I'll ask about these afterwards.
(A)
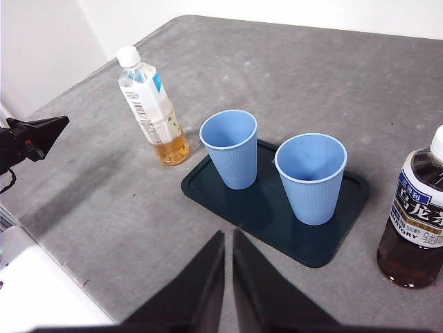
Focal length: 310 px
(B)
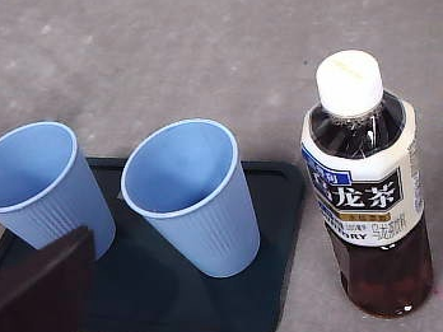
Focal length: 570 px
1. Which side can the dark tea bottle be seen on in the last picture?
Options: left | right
right
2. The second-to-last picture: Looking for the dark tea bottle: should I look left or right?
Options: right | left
right
